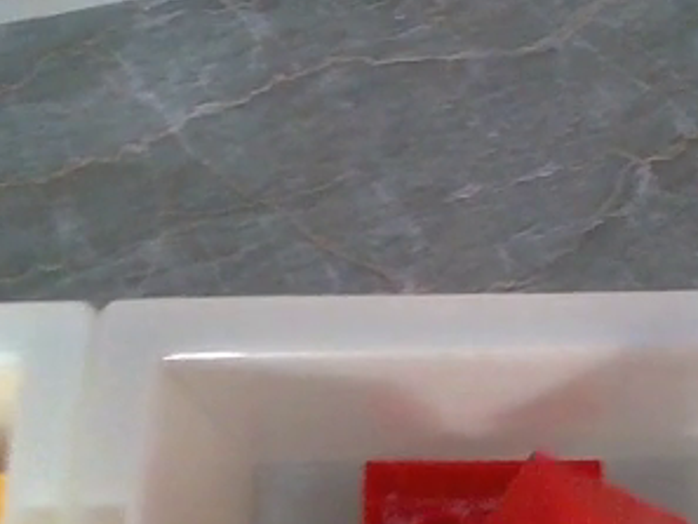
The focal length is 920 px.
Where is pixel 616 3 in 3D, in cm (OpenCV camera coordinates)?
(7.6, -7.3, 25.5)

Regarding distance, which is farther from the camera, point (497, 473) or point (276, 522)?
point (276, 522)

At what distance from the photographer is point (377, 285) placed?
0.228 m

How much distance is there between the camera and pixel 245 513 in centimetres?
19.0

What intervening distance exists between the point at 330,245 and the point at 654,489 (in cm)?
9.8

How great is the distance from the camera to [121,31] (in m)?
0.268

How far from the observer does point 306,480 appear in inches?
7.80

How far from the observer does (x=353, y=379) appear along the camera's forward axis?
14.2cm

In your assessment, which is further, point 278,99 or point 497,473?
point 278,99

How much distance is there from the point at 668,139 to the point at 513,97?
4.3 cm

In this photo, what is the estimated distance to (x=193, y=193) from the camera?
0.244 m

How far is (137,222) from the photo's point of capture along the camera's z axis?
9.53 inches

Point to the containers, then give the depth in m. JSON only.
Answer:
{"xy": [494, 327], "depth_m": 0.137}

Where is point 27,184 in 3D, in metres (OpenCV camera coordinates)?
(-0.084, -0.020, 0.250)

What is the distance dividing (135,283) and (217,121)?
50 millimetres

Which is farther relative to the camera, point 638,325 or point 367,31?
point 367,31

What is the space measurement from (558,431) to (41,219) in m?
0.147

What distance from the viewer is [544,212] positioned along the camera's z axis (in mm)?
231
